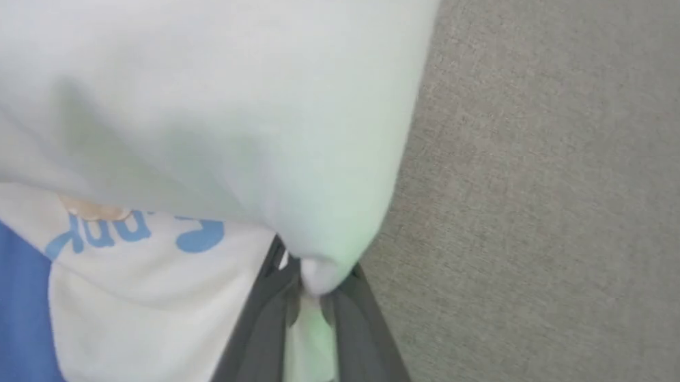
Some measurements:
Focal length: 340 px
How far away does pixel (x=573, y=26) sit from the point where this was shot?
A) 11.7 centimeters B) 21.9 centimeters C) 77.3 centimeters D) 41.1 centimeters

B

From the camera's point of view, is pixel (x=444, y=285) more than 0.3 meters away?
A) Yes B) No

B

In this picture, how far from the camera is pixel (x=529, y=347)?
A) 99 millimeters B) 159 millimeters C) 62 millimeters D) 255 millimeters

B

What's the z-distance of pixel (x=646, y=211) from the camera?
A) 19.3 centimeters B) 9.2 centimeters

A

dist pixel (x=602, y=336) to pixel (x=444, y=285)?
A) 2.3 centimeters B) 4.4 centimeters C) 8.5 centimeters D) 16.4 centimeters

C

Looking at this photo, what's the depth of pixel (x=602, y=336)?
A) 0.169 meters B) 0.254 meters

A

